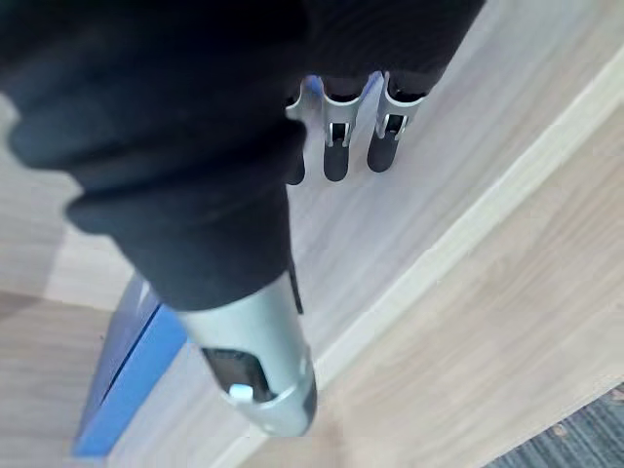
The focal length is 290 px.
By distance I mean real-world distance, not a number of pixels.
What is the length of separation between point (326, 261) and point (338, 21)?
0.134 m

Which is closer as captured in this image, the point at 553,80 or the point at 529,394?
the point at 553,80

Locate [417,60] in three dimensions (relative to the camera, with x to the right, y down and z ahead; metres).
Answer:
(0.027, -0.044, 0.070)

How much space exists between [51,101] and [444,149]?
13.9 centimetres

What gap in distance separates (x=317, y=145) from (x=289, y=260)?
0.538 feet

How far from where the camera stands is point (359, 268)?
156mm

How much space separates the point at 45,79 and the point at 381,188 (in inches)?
5.59

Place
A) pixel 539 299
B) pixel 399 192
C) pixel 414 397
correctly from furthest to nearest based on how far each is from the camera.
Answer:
1. pixel 414 397
2. pixel 539 299
3. pixel 399 192

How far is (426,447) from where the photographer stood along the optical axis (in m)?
0.452

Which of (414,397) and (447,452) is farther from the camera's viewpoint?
(414,397)

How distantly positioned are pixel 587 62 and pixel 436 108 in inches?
2.17

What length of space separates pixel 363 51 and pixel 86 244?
52.5 centimetres

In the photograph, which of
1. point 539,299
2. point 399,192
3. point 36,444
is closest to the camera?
point 399,192

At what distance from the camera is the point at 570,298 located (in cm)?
37.9

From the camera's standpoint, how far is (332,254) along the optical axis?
0.570 ft

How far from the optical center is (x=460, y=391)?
1.447 ft

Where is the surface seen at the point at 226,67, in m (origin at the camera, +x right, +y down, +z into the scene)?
(-0.011, -0.025, 0.042)

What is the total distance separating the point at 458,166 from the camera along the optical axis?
0.128m

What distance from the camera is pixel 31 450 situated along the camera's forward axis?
1.096 feet

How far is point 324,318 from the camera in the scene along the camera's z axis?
0.544 feet

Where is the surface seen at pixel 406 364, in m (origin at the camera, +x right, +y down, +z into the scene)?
(0.181, 0.210, 0.517)

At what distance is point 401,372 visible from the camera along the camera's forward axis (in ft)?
1.701

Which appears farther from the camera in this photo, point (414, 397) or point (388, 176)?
point (414, 397)
